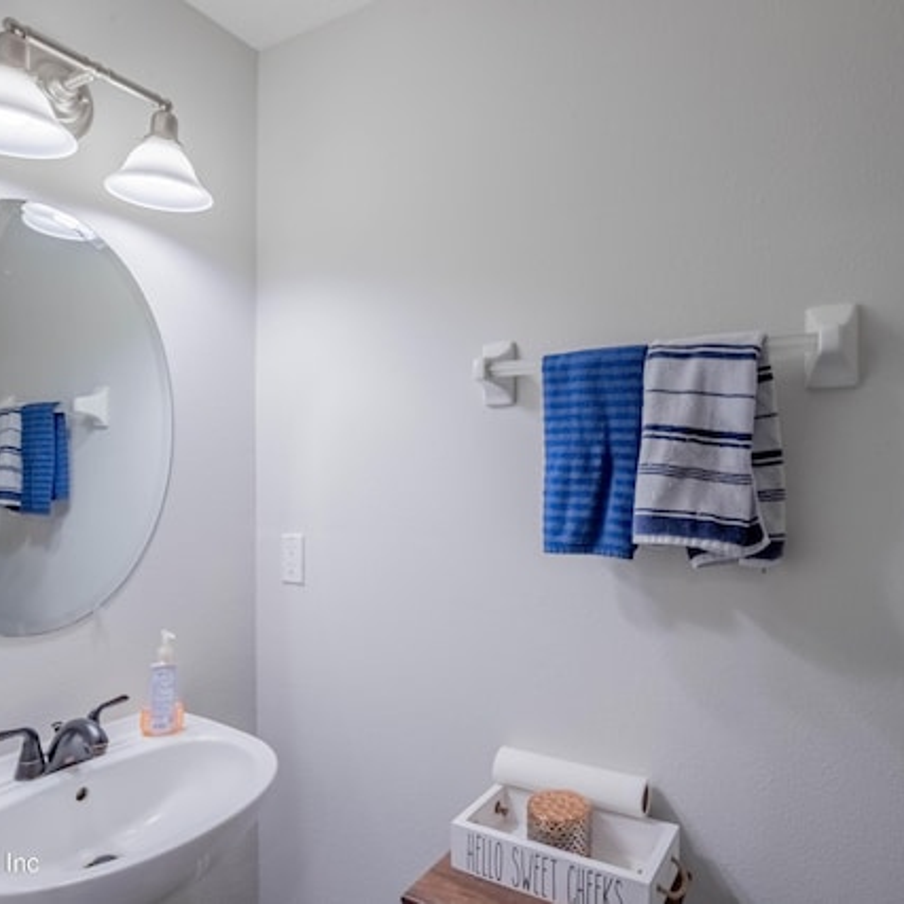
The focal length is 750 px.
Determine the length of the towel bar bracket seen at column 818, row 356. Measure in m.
0.56 m

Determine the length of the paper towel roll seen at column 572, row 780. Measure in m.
0.26 m

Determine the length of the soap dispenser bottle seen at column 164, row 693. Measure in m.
0.19 m

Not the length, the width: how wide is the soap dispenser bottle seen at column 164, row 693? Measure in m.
0.06 m

